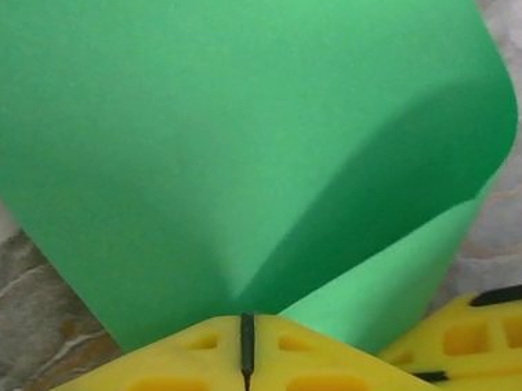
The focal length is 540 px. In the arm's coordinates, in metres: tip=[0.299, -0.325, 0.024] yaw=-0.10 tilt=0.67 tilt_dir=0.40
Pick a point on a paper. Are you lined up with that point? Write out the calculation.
Paper: at (163, 49)
Going straight down, the gripper lands at: (233, 338)
Gap right in the image: about -0.013 m
Gap up in the image: about 0.051 m
Image right, in the arm's axes = (cos(yaw), sin(yaw)) = (cos(-0.10), sin(-0.10)) = (0.995, -0.100)
Image up, in the arm's axes = (-sin(yaw), cos(yaw)) = (0.100, 0.995)
Move = gap right * image right + gap up * image up = -0.013 * (0.995, -0.100) + 0.051 * (0.100, 0.995) = (-0.008, 0.052) m
New position = tip + move = (0.299, -0.325) + (-0.008, 0.052) = (0.291, -0.273) m
Distance to move = sqrt((-0.008)^2 + 0.052^2) = 0.053 m
Lined up (within 0.02 m)? 0.053 >= 0.02, so no
